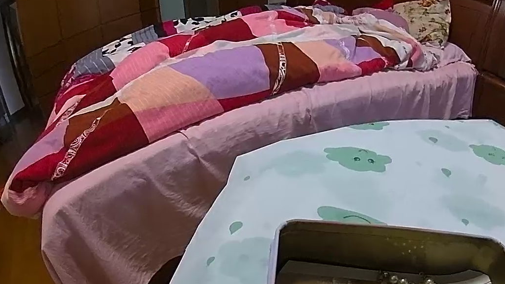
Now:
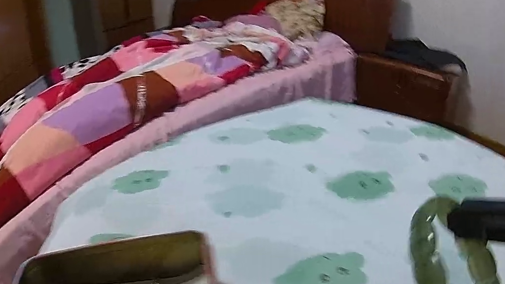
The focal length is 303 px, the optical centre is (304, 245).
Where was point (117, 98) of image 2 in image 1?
[256, 61]
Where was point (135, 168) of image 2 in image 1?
[347, 143]
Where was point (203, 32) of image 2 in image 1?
[331, 15]
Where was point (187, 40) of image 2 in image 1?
[317, 21]
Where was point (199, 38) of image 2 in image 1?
[327, 21]
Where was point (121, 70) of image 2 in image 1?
[253, 34]
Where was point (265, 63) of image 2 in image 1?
[398, 61]
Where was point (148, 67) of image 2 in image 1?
[284, 38]
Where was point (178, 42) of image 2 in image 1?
[308, 20]
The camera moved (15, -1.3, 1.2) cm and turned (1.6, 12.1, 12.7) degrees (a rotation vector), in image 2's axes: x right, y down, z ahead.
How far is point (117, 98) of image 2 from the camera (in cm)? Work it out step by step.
In image 1: (256, 61)
Lens distortion: too large to triangulate
Estimated depth ≈ 67.3 cm
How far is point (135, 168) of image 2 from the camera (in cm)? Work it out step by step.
In image 1: (347, 143)
Lens distortion: too large to triangulate
Estimated depth ≈ 30.2 cm
